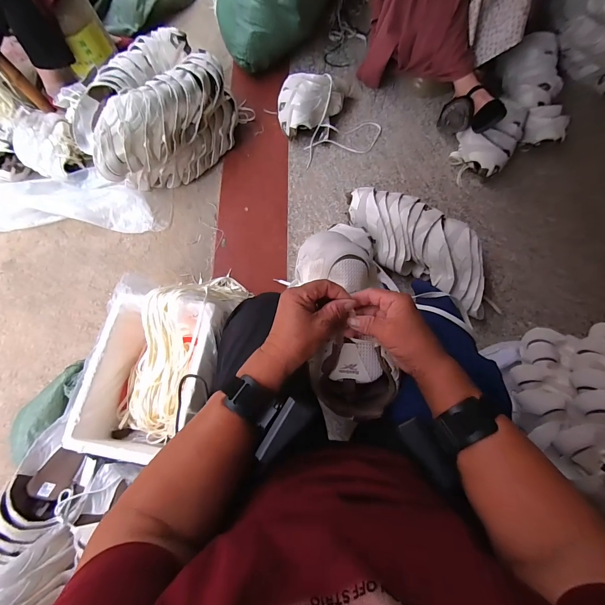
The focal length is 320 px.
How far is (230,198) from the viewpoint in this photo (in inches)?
39.51

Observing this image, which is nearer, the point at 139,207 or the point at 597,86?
the point at 139,207

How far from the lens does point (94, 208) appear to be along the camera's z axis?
97.6 cm

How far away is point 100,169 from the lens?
2.855 feet

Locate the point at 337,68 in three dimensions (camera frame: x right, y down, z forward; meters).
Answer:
(0.133, -0.882, 1.206)

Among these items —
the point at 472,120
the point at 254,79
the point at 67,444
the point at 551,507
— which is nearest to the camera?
the point at 551,507

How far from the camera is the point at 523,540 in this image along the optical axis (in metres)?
0.25

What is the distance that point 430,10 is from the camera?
886 mm

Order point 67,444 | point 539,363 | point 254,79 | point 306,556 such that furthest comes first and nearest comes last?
point 254,79 → point 539,363 → point 67,444 → point 306,556

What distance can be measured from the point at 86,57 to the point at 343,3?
0.94 m

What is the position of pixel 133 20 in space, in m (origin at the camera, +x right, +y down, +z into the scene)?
(-0.685, -1.141, 1.296)

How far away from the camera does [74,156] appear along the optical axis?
1022 mm

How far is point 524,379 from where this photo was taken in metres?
0.75

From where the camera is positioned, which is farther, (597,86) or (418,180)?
(597,86)

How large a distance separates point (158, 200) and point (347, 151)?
64.2 centimetres

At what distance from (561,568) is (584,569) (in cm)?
1.3

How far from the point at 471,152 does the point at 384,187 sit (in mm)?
288

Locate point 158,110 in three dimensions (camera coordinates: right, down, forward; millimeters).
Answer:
(-374, -498, 831)

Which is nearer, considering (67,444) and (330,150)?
(67,444)

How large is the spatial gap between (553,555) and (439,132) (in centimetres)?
123.4

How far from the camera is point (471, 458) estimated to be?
30.5cm

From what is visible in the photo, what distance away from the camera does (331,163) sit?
1065mm

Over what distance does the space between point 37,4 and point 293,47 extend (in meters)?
0.75
